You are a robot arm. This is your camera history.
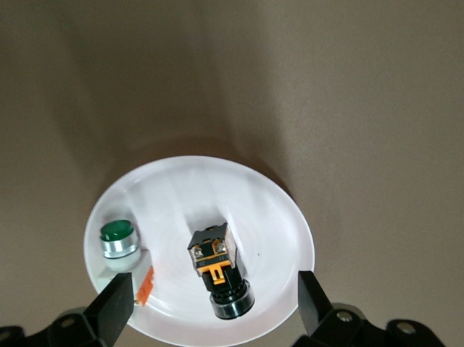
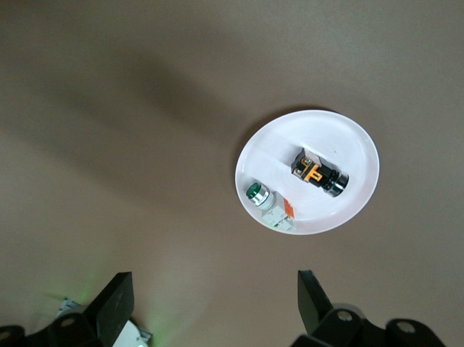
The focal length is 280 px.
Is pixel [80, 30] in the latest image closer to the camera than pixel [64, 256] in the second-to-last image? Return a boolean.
false
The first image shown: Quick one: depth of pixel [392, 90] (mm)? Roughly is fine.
196 millimetres
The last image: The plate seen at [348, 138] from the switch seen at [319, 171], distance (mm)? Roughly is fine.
59 millimetres
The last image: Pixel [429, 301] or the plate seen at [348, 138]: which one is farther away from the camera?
pixel [429, 301]
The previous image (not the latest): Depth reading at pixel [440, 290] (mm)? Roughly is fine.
255 millimetres
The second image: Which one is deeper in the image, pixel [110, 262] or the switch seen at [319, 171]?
pixel [110, 262]
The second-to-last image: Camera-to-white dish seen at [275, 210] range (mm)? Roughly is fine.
223 millimetres
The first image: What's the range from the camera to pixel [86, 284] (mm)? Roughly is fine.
259 millimetres
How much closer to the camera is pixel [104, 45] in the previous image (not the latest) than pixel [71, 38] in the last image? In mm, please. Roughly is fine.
131 millimetres
